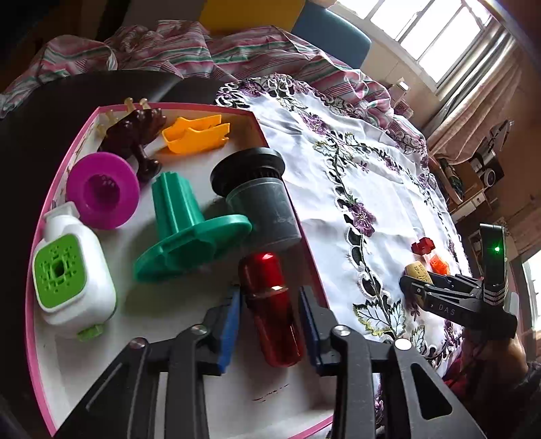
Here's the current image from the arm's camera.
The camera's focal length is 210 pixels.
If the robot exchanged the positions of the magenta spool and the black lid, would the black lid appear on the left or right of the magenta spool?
left

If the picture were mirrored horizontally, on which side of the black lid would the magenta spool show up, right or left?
right

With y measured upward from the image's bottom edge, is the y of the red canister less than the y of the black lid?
yes

